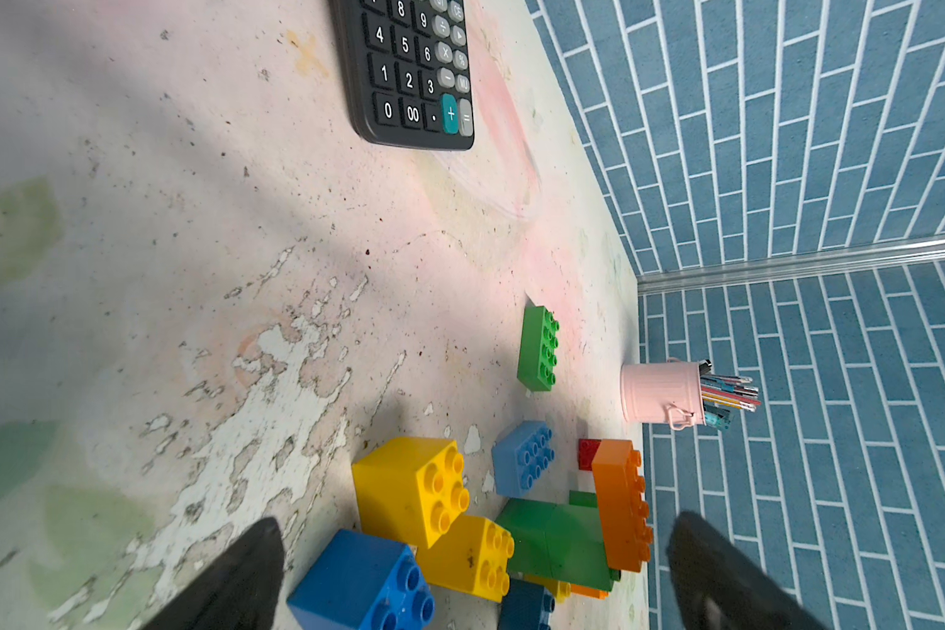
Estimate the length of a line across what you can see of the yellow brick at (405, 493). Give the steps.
Physical span ≈ 4.7 cm
Edge pixels: (357, 501), (462, 484)
Span in the image = √((462 − 357)² + (501 − 484)²) = 106 px
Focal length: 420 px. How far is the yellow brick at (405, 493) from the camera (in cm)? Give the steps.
Depth = focal length × physical span ÷ span in the image = 420 × 4.7 ÷ 106 = 18.6 cm
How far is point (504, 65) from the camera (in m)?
0.405
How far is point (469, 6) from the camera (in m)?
0.351
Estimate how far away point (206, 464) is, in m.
0.141
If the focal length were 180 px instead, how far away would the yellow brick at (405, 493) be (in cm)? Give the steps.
Depth = focal length × physical span ÷ span in the image = 180 × 4.7 ÷ 106 = 8.0 cm
